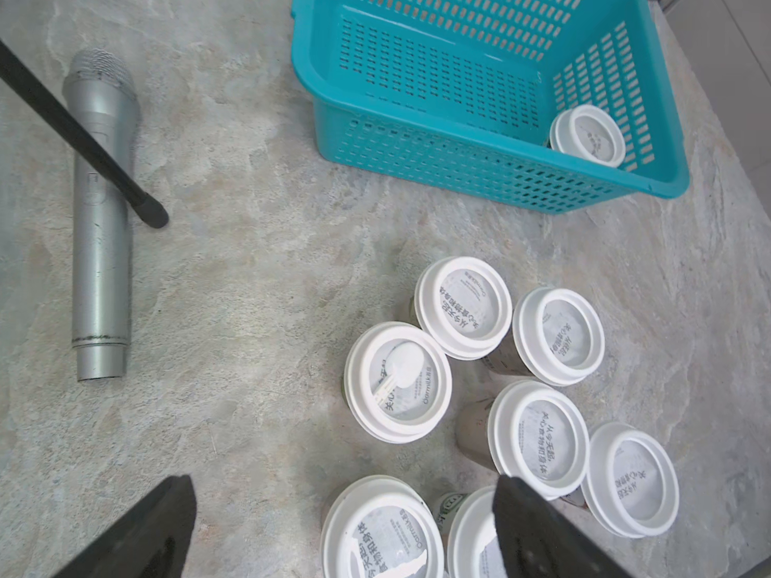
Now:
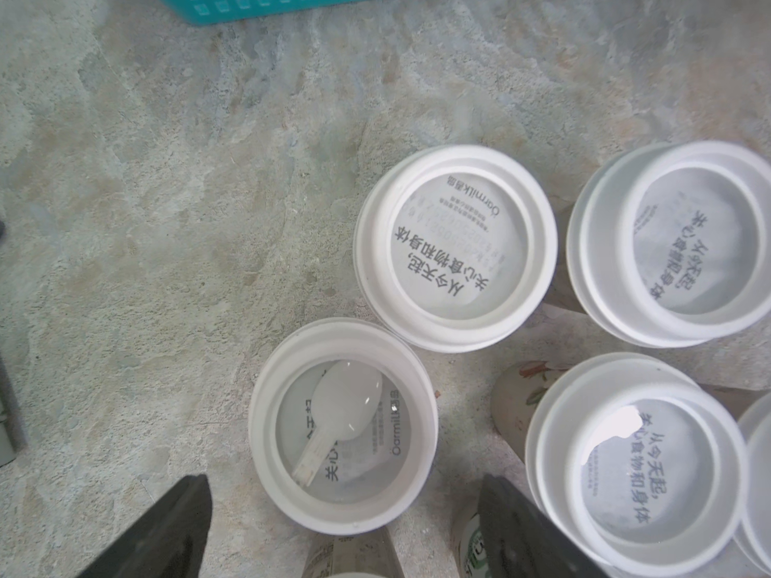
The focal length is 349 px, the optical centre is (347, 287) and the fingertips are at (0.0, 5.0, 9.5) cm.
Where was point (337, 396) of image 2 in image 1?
[402, 360]
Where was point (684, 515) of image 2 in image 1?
[562, 471]
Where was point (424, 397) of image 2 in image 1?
[447, 373]
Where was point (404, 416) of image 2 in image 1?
[434, 381]
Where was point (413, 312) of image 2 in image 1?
[447, 326]
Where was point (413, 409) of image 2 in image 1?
[441, 377]
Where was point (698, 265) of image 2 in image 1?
[567, 346]
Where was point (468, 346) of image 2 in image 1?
[469, 354]
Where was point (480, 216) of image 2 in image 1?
[478, 293]
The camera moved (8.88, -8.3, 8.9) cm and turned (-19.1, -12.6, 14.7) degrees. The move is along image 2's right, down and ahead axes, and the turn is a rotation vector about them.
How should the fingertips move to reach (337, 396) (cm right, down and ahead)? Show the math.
Same point in image 1: (402, 360)
Lens distortion: small
With the camera's turn undone = (402, 360) rotated by (19.1, 12.6, -14.7) degrees = (487, 216)
Disparity in y = 216 - 396 = -180 px
Pixels from centre = 216 - 287 = -71 px
Depth = (focal length * move down - pixels from centre * move ahead) / disparity = (349 * (-8.3) - (-71) * 8.9) / (-180) = (-2896.7 - (-631.9)) / (-180) = -2264.8 / (-180) = 12.6 cm
Right of the camera ~ -0.4 cm
Down from the camera ~ 3.7 cm
From the fingertips = (right, down, depth) - fingertips = (-0.4, 3.7, 12.6) - (0.0, 5.0, 9.5) = (-0.4, -1.3, 3.1) cm
Between the fingers? no
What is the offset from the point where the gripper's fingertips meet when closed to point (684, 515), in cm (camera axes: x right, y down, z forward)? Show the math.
Same point in image 1: (562, 471)
Lens distortion: small
With the camera's turn undone = (562, 471) rotated by (19.1, 12.6, -14.7) degrees = (689, 288)
Disparity in y = 288 - 515 = -227 px
Pixels from centre = 288 - 287 = 1 px
Depth = (focal length * move down - pixels from centre * move ahead) / disparity = (349 * (-8.3) - 1 * 8.9) / (-227) = (-2896.7 - 8.9) / (-227) = -2905.6 / (-227) = 12.8 cm
Right of the camera ~ 12.4 cm
Down from the camera ~ 7.8 cm
From the fingertips = (right, down, depth) - fingertips = (12.4, 7.8, 12.8) - (0.0, 5.0, 9.5) = (12.4, 2.8, 3.3) cm
Between the fingers? no
